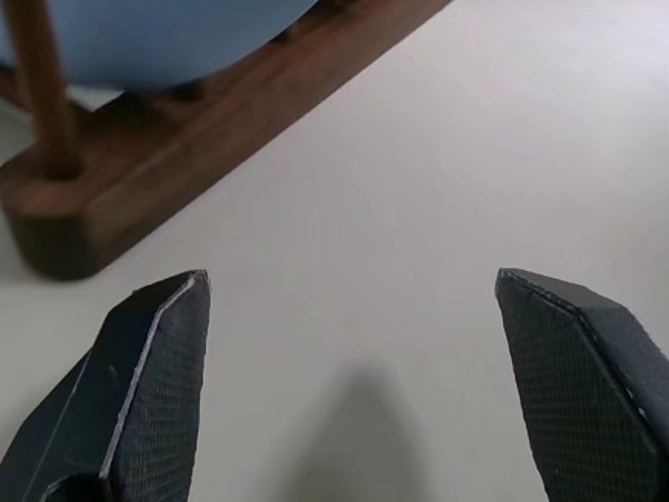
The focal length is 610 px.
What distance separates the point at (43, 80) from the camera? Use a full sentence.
Judging by eye, the point at (43, 80) is 101 millimetres from the camera.
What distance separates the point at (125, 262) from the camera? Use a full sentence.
Judging by eye, the point at (125, 262) is 138 millimetres from the camera.
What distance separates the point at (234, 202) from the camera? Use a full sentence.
Judging by eye, the point at (234, 202) is 155 millimetres from the camera.
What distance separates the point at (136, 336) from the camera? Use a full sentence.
Judging by eye, the point at (136, 336) is 72 millimetres from the camera.
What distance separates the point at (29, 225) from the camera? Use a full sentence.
Judging by eye, the point at (29, 225) is 118 millimetres from the camera.
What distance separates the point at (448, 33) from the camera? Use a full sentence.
Judging by eye, the point at (448, 33) is 223 millimetres from the camera.
